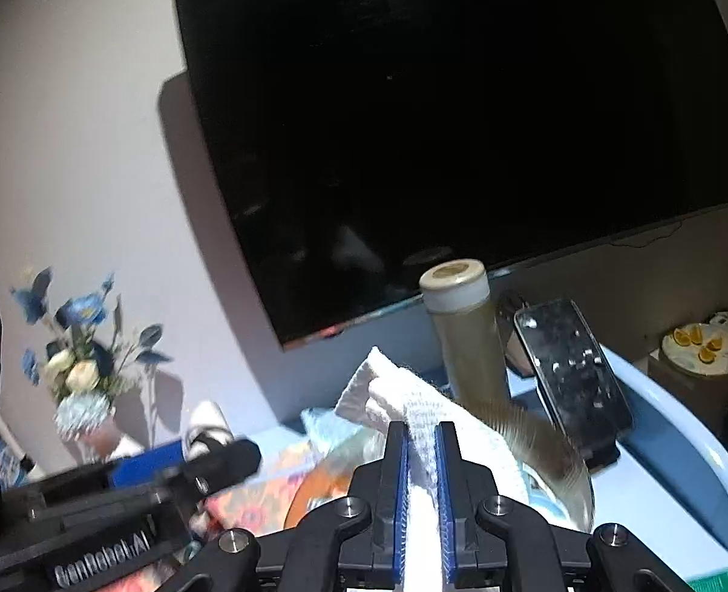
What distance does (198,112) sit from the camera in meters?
0.35

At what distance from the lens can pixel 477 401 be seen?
381 mm

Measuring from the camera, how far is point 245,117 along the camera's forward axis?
35.8 centimetres

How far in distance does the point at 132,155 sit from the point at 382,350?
0.49 metres

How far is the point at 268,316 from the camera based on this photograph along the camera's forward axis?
424 millimetres

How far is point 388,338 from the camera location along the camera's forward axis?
0.56m

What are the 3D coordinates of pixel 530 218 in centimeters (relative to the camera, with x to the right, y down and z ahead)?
(19.9, -9.9, 41.6)

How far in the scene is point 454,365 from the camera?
39.0 centimetres

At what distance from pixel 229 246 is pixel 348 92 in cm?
25.9

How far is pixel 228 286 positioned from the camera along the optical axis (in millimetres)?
511

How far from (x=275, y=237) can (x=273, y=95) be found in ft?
0.52

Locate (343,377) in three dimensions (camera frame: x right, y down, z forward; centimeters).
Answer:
(-3.3, 12.6, 57.2)

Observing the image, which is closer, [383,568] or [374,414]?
[383,568]

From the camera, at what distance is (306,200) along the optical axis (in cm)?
39.2

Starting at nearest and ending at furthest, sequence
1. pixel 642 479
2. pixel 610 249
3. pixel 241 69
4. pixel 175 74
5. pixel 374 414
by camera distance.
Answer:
pixel 374 414 → pixel 642 479 → pixel 241 69 → pixel 175 74 → pixel 610 249

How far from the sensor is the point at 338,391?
1.897 ft

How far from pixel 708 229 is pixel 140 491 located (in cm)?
98.2

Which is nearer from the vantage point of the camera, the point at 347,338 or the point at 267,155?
the point at 267,155

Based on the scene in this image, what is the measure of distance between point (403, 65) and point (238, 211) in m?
0.24

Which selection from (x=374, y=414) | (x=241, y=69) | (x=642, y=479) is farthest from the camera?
(x=241, y=69)

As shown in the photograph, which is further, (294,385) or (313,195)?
(294,385)

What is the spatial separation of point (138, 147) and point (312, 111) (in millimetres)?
280

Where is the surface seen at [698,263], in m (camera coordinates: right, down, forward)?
(0.733, -0.102, 0.583)
